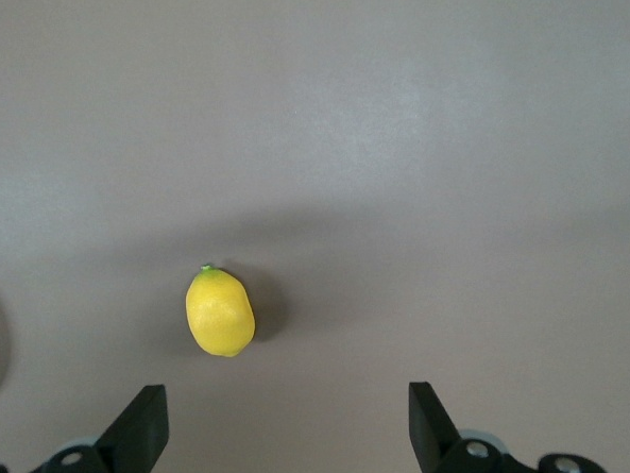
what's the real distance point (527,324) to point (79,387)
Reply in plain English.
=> Around 50.2 cm.
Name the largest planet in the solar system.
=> Jupiter
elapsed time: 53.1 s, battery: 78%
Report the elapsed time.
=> 53.1 s
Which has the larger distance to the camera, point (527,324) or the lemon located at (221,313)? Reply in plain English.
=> The more distant is point (527,324).
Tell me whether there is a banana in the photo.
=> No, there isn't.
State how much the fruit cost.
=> Can't tell from the photo.
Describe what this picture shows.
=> A yellow lemon with a green tip rests on a plain grey surface, with two black gripper fingers visible at the bottom edge.
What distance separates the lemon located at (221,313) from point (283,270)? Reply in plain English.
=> 8.3 cm
